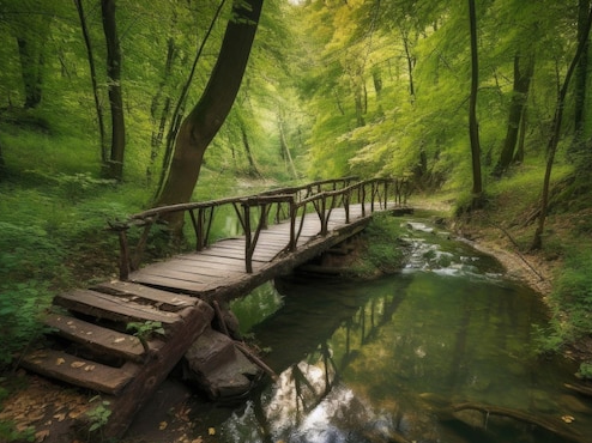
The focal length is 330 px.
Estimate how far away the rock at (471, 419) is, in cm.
381.8
